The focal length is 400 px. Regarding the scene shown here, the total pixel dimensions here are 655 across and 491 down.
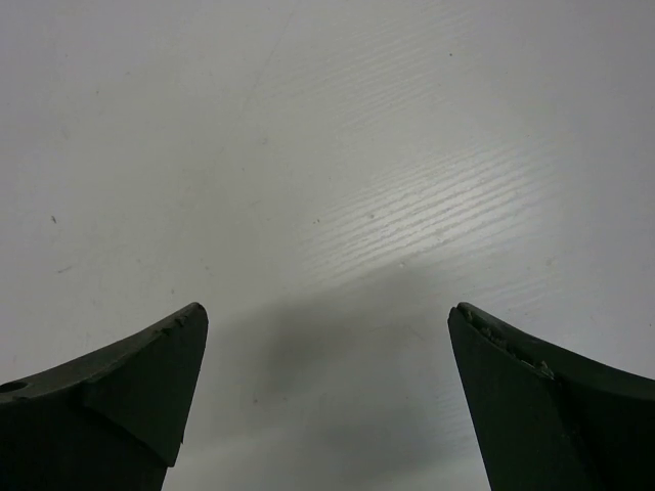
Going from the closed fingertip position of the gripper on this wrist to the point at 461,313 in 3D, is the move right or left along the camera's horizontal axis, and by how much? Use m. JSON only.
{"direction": "right", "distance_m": 0.046}

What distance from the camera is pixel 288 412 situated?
0.733 ft

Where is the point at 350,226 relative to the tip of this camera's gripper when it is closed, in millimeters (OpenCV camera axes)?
(12, -35, 74)

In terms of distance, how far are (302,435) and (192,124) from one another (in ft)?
0.626

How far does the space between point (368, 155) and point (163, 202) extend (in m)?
0.125

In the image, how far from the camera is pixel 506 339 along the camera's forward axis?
0.340ft

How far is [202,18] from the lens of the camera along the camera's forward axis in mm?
242

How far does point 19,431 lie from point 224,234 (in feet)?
0.585

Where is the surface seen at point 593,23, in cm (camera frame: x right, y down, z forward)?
(13.7, -11.8, 20.9)

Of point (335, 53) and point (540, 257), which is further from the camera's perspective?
point (335, 53)

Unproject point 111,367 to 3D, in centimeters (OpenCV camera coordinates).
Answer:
(-4.8, 2.6, 8.6)

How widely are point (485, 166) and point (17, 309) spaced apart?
0.969ft

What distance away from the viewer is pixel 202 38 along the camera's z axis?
0.241m

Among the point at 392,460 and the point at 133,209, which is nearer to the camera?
the point at 392,460

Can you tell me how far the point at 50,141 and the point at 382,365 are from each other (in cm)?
24.8

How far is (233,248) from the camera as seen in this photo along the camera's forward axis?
23.2 centimetres

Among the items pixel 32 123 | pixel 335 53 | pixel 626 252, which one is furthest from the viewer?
pixel 32 123

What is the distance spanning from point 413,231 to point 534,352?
0.128 m

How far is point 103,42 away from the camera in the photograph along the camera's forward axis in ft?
0.824

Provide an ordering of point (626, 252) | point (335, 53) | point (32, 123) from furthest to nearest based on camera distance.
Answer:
point (32, 123) > point (335, 53) > point (626, 252)

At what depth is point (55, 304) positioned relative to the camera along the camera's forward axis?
0.248m

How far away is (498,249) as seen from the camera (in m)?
0.211

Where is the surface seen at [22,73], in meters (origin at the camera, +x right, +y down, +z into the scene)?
(-0.202, -0.114, 0.259)

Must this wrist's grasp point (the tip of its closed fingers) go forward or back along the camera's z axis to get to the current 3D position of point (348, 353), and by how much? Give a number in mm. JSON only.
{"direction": "forward", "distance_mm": 71}

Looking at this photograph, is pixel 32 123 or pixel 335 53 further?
pixel 32 123

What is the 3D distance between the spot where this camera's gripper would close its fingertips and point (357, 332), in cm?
7.6

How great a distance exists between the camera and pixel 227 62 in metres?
0.238
